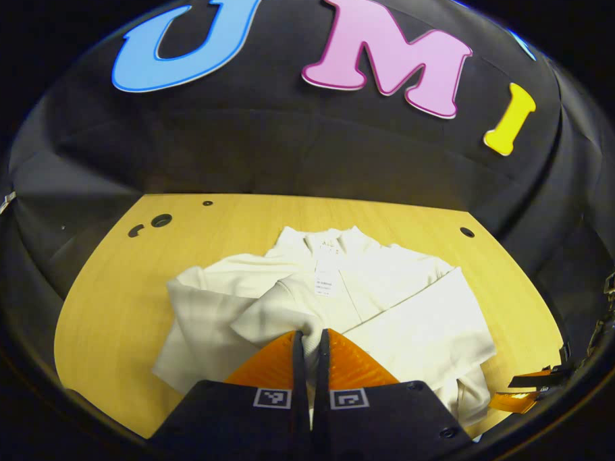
As the crow flies, the surface at <314, 225> to the garment at pixel <416, 313> is thirty centimetres.
From the sleeve at pixel <271, 317> to the surface at <252, 178> it is forty-five centimetres.
The distance of the surface at <348, 97> from the surface at <387, 90> is about eight centimetres.
The range from the camera to the sleeve at pixel <271, 317> is fifteen centimetres.
Relative to the camera, the garment at pixel <416, 313> sits at a depth of twenty-nine centimetres.
